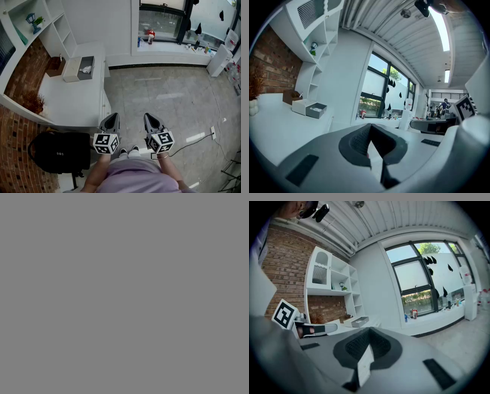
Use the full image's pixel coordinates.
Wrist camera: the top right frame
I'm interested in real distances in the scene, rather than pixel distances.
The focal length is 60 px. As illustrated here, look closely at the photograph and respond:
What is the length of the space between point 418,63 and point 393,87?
5.573 feet

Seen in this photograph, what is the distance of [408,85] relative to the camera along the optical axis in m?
2.858

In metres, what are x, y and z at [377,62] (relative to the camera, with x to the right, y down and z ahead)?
(0.235, -1.149, 1.808)

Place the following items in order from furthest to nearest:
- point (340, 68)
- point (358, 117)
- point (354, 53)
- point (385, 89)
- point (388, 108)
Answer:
1. point (388, 108)
2. point (385, 89)
3. point (358, 117)
4. point (354, 53)
5. point (340, 68)

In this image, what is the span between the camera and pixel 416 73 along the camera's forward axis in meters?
2.656

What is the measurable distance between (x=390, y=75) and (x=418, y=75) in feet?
7.359

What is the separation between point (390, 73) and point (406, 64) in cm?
89.0

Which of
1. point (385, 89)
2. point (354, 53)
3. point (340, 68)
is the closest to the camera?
point (340, 68)

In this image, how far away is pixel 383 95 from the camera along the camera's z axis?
76.62 inches

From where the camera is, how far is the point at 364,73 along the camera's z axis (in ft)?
4.251

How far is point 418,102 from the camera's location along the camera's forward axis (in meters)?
3.033

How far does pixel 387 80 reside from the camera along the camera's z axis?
1.977m

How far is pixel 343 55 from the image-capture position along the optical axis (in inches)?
39.03

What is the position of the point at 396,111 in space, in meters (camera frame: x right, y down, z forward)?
(1.245, 0.758, 2.495)

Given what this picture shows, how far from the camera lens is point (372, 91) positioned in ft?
5.785

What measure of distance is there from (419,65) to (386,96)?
2268 millimetres

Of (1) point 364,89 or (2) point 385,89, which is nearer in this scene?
(1) point 364,89

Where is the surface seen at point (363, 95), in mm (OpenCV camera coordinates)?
(-203, 5, 1602)

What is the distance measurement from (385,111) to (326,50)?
2405 mm

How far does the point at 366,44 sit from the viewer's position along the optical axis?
1.238 meters

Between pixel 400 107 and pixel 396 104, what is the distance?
1.634 ft

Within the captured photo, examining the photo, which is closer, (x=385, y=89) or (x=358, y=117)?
(x=358, y=117)

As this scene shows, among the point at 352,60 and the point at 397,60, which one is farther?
the point at 397,60
